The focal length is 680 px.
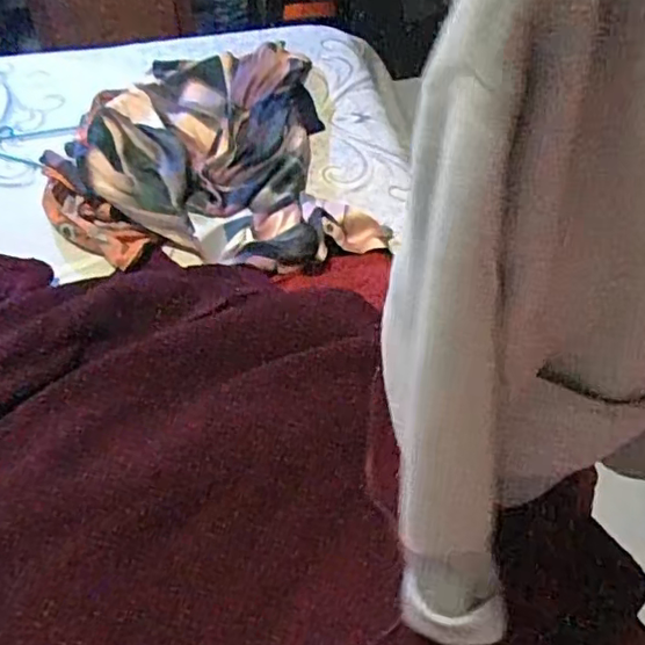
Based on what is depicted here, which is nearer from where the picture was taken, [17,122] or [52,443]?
[52,443]

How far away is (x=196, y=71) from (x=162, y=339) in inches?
23.45

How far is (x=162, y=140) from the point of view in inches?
39.60

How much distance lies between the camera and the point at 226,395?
0.67 m

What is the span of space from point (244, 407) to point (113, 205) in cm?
41.3

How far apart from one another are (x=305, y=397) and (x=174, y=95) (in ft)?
2.08

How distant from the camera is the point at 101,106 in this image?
3.357ft

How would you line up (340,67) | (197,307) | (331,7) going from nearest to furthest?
(197,307) < (340,67) < (331,7)

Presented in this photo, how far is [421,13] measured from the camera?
6.086ft

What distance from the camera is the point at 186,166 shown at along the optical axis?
38.43 inches

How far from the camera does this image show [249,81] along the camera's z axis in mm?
1147

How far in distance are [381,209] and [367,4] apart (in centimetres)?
107.4

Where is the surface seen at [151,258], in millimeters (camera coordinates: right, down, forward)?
(-233, -88, 932)

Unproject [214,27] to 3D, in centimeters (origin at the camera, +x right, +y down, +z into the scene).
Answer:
(-28.9, -78.7, 182.2)

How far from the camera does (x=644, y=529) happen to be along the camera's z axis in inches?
46.04

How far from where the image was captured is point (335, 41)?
1254mm

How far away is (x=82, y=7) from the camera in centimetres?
167.6

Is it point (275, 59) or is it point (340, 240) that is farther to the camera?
point (275, 59)

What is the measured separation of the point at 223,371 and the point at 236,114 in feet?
1.76

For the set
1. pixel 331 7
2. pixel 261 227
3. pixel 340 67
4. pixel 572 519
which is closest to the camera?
pixel 572 519

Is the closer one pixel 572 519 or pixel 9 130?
pixel 572 519

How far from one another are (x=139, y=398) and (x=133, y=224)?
332mm

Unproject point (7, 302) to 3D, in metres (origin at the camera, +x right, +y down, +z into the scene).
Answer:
(-0.369, -0.024, 0.800)
